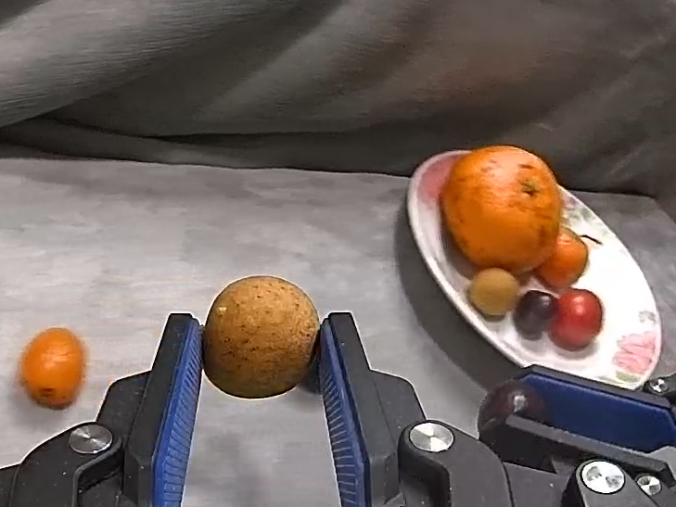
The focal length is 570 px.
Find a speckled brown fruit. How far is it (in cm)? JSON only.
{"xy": [261, 335], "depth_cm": 11.8}
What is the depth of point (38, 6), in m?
0.233
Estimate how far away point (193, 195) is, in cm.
28.8
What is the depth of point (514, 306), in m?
0.289
